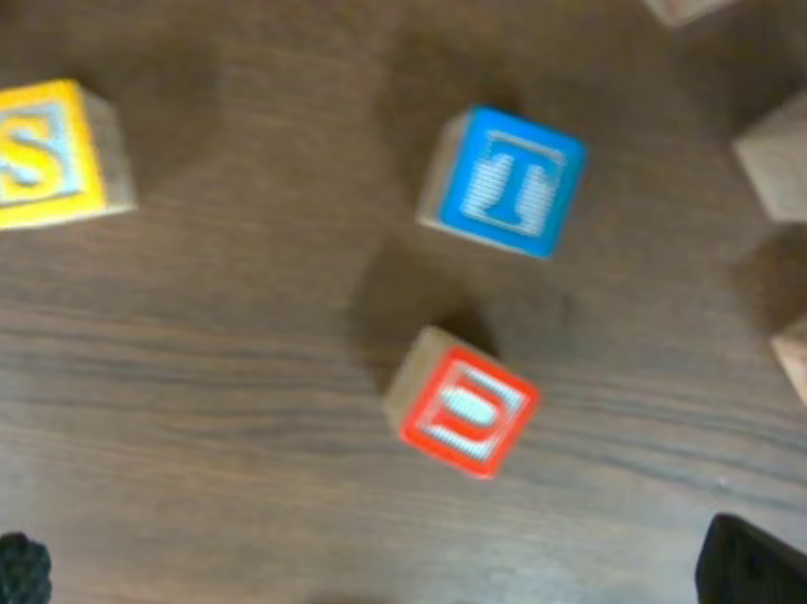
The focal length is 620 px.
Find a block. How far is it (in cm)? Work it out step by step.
Position in the image: (503, 174)
Opposite edges: (482, 242), (522, 120)
Span in the image = √((522 - 482)² + (242 - 120)²) = 128 px
Physical span ≈ 3.1 cm
Depth = focal length · physical span / span in the image = 620 · 3.1 / 128 = 15.0 cm
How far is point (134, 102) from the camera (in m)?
0.175
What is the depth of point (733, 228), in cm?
19.6
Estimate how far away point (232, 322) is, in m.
0.190
